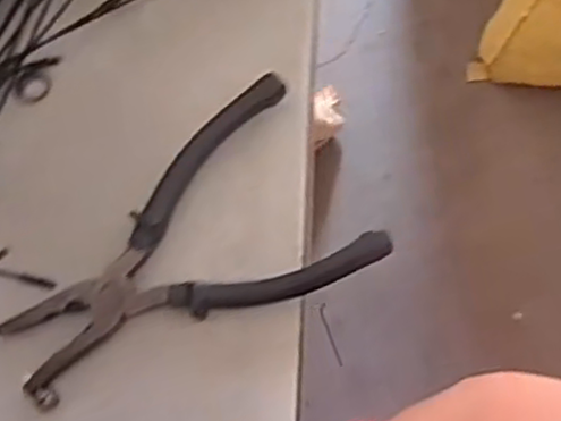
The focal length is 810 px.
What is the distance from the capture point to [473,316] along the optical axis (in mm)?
1153

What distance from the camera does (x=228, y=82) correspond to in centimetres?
42.3

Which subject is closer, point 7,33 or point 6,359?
point 6,359

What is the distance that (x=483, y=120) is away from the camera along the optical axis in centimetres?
118.5

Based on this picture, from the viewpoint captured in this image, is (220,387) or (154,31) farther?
(154,31)

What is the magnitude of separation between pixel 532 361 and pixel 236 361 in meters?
0.862

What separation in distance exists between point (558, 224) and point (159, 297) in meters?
0.913

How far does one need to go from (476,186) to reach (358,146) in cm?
18.2

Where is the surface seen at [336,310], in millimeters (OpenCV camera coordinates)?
(78, 137, 1127)

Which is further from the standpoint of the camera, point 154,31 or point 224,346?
point 154,31

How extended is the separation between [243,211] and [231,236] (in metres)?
0.013

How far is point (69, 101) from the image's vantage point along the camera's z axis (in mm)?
424

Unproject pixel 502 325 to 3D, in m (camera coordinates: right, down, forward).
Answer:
(0.318, 0.164, 1.147)

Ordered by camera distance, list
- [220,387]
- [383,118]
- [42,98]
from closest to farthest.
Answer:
1. [220,387]
2. [42,98]
3. [383,118]

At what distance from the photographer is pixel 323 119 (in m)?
1.136

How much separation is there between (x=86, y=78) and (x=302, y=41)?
0.113 m

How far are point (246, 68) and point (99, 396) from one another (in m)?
0.175

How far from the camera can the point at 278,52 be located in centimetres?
41.7

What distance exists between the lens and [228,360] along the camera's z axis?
38.2cm

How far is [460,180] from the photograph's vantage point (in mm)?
1171

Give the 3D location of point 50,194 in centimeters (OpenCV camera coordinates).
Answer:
(-11.3, -0.8, 41.4)

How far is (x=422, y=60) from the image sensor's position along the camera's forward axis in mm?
1197

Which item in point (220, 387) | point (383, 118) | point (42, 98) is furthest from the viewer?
point (383, 118)
